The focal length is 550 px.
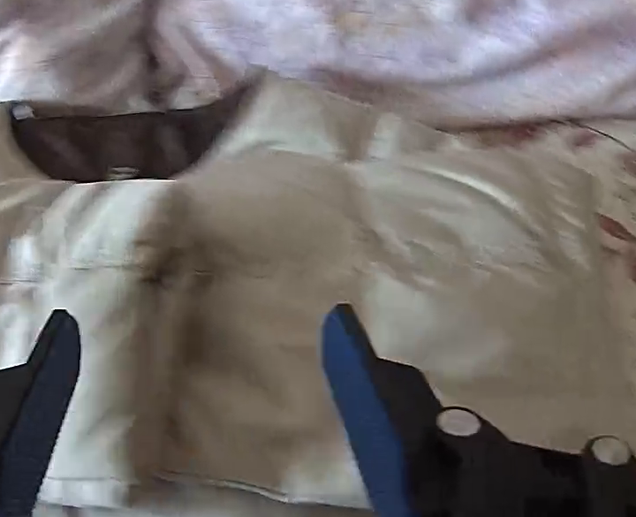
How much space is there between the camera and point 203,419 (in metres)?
0.196

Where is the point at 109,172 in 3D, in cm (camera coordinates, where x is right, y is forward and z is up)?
(-13.6, 33.6, 5.5)

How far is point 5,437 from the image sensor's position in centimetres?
7.4

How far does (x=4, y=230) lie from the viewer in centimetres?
22.0

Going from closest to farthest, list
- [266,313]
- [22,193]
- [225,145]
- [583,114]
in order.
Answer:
1. [266,313]
2. [22,193]
3. [225,145]
4. [583,114]

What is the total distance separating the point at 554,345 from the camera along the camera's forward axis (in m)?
0.204

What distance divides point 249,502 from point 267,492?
1.1 cm

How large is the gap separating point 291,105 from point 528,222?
0.559 ft

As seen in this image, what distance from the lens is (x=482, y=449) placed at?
3.16 inches

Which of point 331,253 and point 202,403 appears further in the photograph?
point 331,253

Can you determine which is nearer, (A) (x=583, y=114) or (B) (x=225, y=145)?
(B) (x=225, y=145)

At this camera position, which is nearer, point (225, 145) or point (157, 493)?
point (157, 493)

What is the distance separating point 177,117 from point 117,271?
21.4cm

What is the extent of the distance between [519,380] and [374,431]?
118 millimetres

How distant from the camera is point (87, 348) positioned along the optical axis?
17.7 centimetres

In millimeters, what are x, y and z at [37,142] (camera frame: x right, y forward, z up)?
(-196, 341, 79)

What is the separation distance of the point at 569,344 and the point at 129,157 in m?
0.287

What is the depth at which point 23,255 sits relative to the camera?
0.698 feet

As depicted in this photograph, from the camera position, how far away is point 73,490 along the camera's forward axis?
0.160 meters

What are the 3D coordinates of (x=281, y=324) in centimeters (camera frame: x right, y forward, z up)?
(-1.4, 21.0, -2.6)

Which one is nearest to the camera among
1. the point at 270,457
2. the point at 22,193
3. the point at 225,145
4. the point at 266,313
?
the point at 270,457

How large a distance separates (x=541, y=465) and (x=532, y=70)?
357mm

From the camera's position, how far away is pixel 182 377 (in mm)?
203
